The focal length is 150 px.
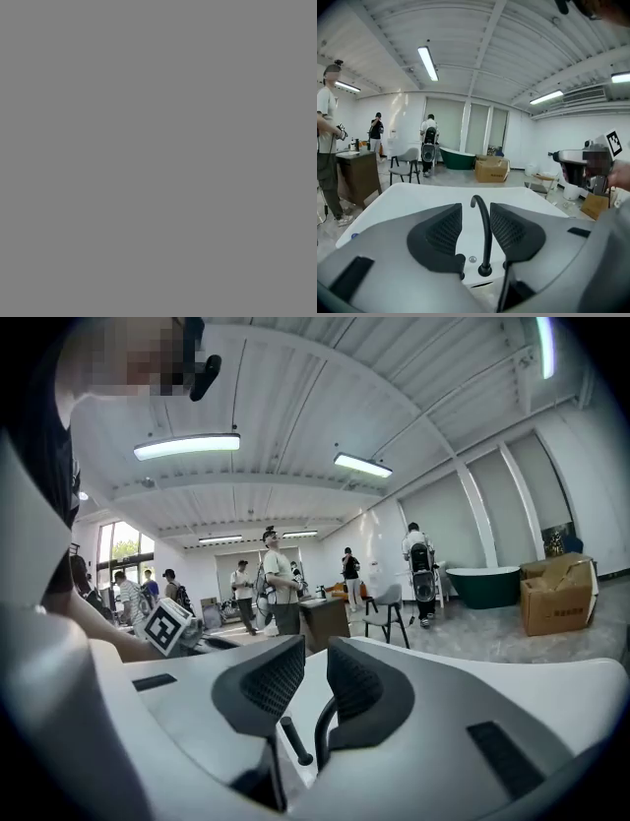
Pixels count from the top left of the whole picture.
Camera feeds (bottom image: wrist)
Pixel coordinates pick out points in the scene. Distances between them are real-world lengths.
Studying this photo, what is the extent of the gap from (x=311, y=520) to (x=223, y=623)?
16.429 ft

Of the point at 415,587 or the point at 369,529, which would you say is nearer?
the point at 415,587

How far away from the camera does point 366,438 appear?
1867 mm

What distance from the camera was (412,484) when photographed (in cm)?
301.8

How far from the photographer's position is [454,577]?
6.572 ft

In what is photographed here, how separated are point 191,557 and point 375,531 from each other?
657.8cm

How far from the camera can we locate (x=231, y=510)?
133.78 inches

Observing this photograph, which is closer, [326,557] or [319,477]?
[319,477]

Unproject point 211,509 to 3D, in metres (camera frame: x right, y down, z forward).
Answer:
(-2.534, -1.312, 3.078)

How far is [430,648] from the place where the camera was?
1370mm

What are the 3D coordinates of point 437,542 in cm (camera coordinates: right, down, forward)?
(271.8, -47.1, 282.8)

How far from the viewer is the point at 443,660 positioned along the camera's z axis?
1.651 feet

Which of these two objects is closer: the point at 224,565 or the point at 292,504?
the point at 292,504

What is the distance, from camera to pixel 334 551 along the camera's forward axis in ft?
20.026

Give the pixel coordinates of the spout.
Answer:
[320,736]

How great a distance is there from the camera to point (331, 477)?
9.324ft

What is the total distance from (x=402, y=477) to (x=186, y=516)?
5.397 metres

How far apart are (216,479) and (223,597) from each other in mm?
4524
